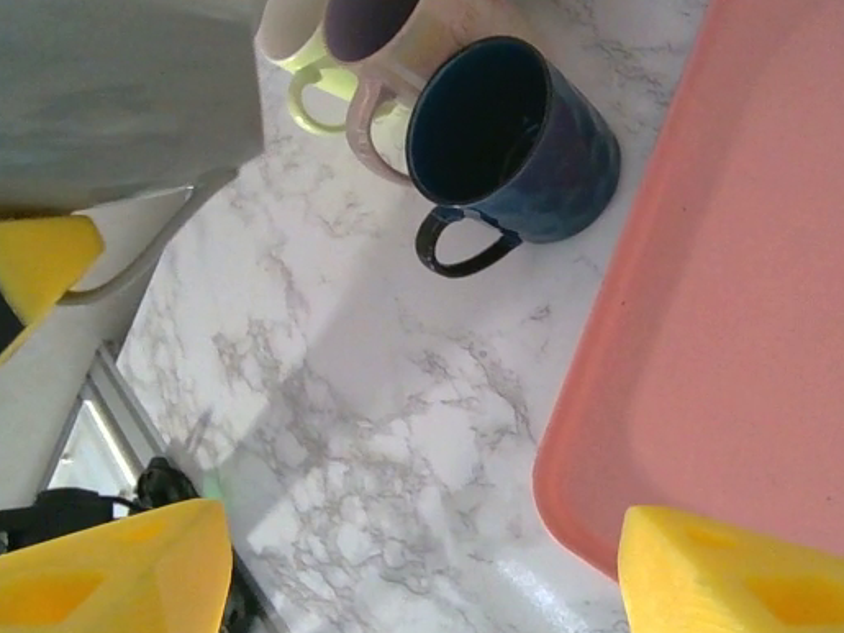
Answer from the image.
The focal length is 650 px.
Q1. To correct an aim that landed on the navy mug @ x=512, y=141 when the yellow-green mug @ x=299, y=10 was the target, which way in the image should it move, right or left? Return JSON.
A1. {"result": "left"}

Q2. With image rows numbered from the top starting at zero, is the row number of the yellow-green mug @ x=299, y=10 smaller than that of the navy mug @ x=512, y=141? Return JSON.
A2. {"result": "yes"}

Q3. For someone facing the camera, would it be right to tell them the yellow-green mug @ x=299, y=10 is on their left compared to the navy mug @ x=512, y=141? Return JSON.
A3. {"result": "no"}

